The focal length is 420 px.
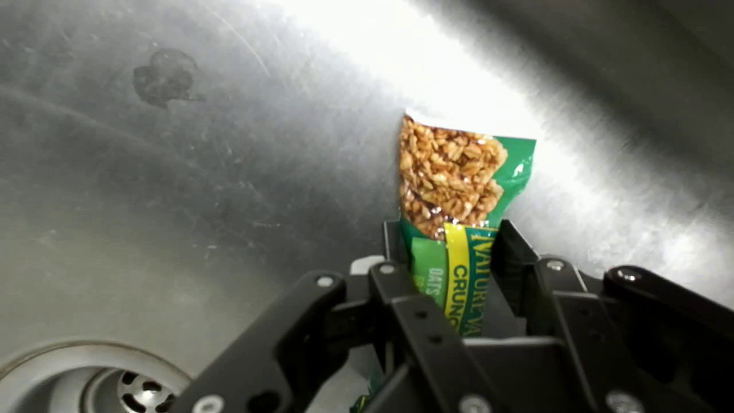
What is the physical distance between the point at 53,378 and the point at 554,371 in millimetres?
222

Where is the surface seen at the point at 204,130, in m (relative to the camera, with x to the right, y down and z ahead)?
(-0.066, -0.028, 0.165)

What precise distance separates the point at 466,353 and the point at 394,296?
0.030 meters

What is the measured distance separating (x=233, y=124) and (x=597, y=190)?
154mm

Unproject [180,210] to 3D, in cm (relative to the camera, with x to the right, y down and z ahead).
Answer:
(-7.8, 0.4, 17.2)

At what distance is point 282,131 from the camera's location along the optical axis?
167 mm

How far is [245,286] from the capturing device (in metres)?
0.181

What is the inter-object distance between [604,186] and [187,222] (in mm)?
176

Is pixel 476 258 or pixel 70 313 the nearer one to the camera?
pixel 476 258

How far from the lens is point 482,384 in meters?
0.074

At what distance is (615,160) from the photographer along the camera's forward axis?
176mm

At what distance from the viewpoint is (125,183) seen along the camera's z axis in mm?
168

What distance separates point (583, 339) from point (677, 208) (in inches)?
5.21

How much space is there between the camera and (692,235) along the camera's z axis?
183 mm

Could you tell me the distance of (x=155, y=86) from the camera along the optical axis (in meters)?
0.160

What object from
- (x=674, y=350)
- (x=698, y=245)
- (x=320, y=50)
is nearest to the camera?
(x=674, y=350)

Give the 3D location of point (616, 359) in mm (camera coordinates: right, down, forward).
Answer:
(47, 30, 80)

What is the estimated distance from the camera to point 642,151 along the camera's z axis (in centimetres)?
17.5

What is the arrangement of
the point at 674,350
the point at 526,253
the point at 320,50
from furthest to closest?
the point at 320,50 > the point at 526,253 > the point at 674,350

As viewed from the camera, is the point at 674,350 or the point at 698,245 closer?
the point at 674,350

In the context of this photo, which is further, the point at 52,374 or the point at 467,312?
the point at 52,374

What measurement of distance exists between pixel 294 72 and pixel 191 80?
1.54 inches

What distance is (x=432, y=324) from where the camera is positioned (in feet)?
0.305
